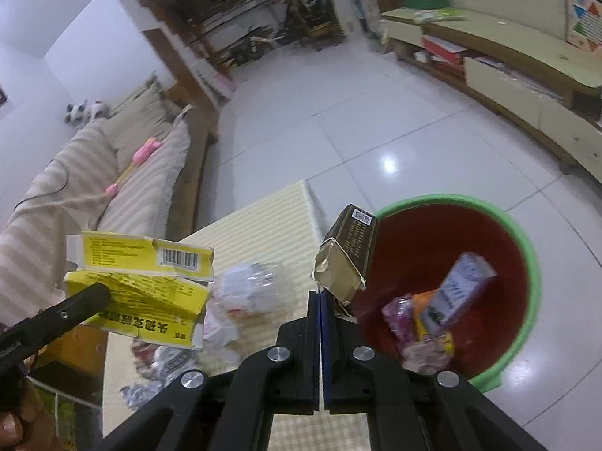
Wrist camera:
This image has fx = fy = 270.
Robot gripper fingers open to 1 centimeter: is the brown box at [342, 262] too wide to fit between them? Reply YES or NO.
=> YES
If someone dragged the green-rimmed bin at [423, 234] to the brown box at [342, 262], would that drag bring the object closer to the camera or farther from it?
=> closer
Right or left: which way would the green-rimmed bin at [423, 234] need to move to be horizontally centred in the frame?
=> left
